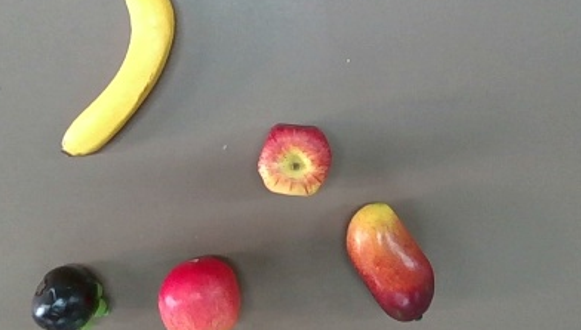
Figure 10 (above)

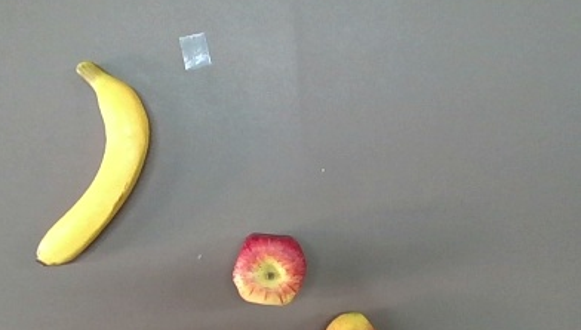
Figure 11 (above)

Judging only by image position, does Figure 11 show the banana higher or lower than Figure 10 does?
lower
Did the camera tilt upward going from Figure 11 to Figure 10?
no
